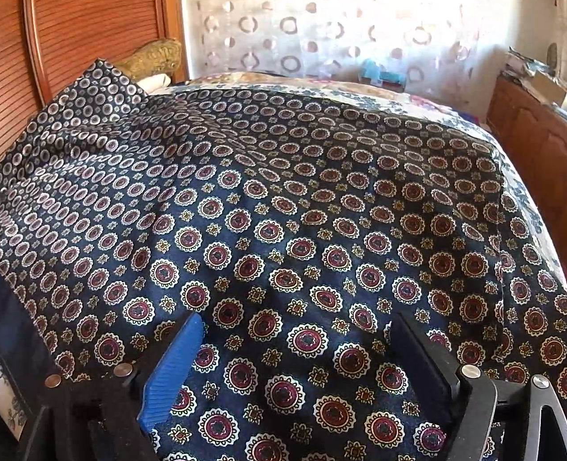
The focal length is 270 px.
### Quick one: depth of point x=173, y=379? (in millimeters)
roughly 74 millimeters

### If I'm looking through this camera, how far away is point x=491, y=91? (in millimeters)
roughly 1358 millimeters

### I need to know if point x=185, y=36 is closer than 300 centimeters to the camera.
yes

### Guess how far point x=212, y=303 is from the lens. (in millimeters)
roughly 109 millimeters

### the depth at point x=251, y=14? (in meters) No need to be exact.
roughly 1.52 meters

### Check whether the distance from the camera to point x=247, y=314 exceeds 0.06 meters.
yes

